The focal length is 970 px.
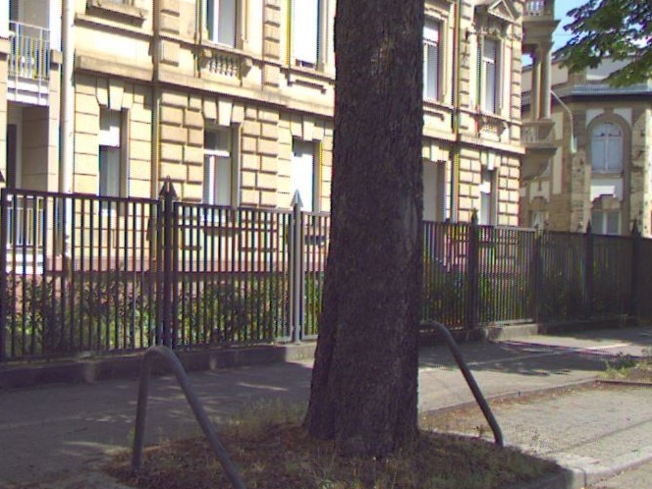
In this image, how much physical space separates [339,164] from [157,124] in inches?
515

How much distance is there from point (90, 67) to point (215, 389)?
9830mm

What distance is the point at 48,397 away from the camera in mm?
8779

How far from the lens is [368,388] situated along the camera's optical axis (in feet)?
21.5

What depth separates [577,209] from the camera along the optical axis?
42701 mm

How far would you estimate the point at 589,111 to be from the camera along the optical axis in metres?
42.7

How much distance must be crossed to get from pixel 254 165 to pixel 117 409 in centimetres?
1363

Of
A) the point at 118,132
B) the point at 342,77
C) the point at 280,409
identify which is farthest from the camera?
the point at 118,132

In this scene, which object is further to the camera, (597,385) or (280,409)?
(597,385)

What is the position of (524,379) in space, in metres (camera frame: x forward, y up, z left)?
(12.32, -1.55, -2.27)

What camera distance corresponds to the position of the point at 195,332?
12.1 meters

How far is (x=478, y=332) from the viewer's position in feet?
56.7

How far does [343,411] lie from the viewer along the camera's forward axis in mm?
6700

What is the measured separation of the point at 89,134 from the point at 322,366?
12.2 m

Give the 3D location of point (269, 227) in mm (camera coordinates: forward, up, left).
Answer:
(12971, 223, 766)

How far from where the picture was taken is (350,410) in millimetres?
6617

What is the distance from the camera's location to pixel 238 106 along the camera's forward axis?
21145 mm

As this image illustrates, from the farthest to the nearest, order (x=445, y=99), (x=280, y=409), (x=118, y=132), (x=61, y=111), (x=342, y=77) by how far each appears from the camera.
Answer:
1. (x=445, y=99)
2. (x=118, y=132)
3. (x=61, y=111)
4. (x=280, y=409)
5. (x=342, y=77)

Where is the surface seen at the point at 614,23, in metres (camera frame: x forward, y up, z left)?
(14.51, 2.89, -3.79)

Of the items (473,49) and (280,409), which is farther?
(473,49)

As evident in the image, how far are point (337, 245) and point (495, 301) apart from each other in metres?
12.0

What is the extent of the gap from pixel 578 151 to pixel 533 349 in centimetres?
2784

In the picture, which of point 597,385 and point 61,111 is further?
point 61,111
